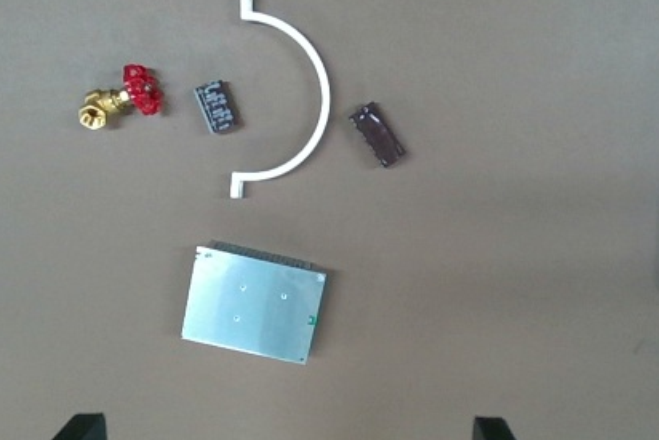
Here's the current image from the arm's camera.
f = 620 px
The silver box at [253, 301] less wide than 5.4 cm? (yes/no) no
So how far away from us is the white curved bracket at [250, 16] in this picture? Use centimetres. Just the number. 59.2
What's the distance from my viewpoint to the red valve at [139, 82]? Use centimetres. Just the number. 58.2
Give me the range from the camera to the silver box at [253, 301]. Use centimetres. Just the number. 62.0
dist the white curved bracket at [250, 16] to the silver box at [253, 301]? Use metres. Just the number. 0.277
